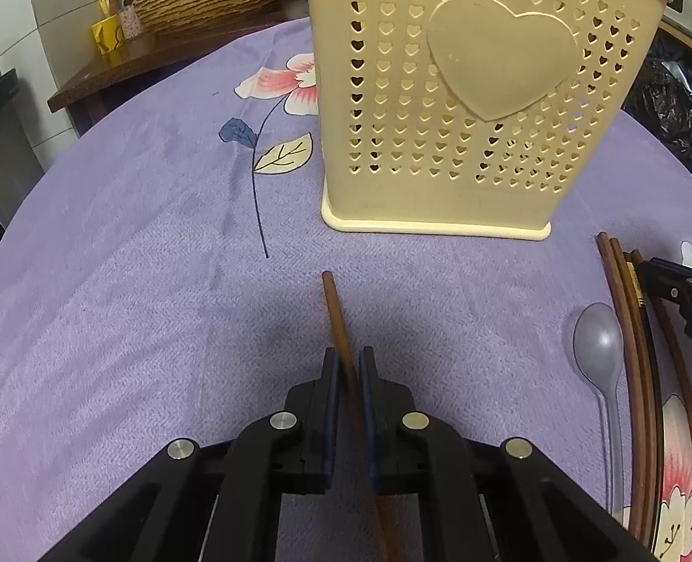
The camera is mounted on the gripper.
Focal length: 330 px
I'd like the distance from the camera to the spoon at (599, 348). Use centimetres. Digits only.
11.6
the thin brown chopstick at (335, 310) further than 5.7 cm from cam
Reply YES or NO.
YES
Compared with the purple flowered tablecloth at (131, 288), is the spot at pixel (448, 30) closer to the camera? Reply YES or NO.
YES
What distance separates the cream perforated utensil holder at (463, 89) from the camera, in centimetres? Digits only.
9.8
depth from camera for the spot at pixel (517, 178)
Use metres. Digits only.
0.134
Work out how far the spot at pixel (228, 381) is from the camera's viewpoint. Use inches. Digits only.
4.9
